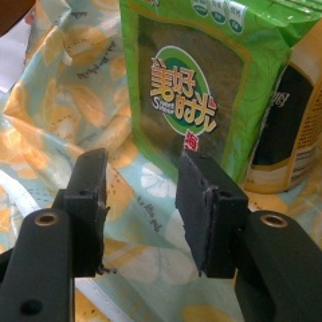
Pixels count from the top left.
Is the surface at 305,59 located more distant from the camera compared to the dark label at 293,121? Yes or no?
No.

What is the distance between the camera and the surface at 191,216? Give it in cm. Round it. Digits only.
10

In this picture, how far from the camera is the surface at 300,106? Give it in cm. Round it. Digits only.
15

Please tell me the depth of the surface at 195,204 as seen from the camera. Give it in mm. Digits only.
92

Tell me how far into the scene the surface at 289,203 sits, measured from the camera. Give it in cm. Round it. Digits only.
20

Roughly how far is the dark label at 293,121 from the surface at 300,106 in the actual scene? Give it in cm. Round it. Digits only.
1

